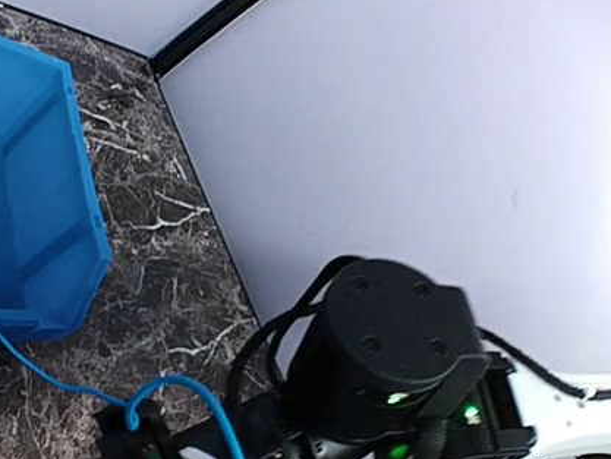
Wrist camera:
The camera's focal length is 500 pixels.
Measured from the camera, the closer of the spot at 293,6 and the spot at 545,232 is the spot at 545,232.
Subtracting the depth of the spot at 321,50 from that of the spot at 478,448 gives -20.6 inches.
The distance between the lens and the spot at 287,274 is 30.4 inches.
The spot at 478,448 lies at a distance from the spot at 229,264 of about 20.7 inches.
